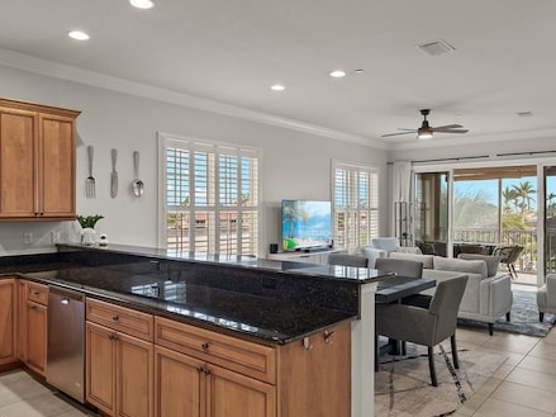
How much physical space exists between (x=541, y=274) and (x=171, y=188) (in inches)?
267

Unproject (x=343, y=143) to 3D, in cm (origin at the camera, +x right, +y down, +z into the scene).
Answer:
(125, -123, 858)

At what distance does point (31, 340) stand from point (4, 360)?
366 mm

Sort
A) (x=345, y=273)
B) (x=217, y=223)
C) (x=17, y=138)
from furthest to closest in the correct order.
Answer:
(x=217, y=223)
(x=17, y=138)
(x=345, y=273)

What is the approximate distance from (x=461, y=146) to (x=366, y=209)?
228 cm

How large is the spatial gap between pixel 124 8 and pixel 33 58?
162cm

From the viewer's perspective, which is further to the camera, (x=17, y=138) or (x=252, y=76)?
(x=252, y=76)

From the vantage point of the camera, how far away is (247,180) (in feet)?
21.7

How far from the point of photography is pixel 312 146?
7811mm

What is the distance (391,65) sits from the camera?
4558 mm

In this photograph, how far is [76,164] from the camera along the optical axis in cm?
466

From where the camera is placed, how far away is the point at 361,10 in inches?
131

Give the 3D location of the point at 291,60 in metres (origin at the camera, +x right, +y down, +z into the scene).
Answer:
(0.14, -1.45, 4.41)

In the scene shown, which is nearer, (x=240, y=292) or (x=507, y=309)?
(x=240, y=292)

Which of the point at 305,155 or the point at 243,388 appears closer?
the point at 243,388

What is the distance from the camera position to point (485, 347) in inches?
187

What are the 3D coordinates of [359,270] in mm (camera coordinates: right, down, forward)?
(482, 370, 2675)

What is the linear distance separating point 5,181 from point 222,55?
227 centimetres

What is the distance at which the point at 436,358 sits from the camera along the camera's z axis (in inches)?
174

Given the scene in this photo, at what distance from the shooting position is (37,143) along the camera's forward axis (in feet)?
13.7

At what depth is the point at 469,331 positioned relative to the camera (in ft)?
17.7

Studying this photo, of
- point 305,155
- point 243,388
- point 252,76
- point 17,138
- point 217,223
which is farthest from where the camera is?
point 305,155

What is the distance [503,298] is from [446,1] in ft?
12.2
